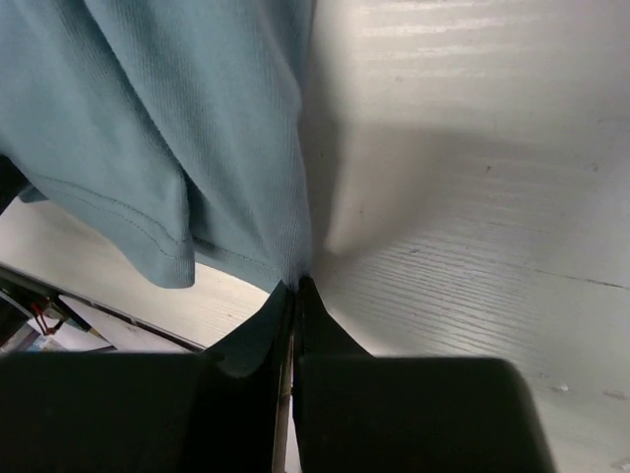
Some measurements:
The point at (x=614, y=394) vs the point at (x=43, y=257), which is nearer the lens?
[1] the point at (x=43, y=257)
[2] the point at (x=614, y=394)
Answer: [2]
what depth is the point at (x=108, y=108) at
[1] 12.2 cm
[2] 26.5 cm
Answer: [1]
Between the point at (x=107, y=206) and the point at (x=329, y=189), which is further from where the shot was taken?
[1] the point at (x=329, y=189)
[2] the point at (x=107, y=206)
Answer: [2]
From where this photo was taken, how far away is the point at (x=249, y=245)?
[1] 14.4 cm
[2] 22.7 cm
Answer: [1]
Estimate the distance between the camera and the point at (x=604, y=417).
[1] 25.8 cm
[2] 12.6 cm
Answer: [2]
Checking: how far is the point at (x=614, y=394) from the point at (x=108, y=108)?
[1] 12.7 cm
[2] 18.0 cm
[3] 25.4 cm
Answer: [2]
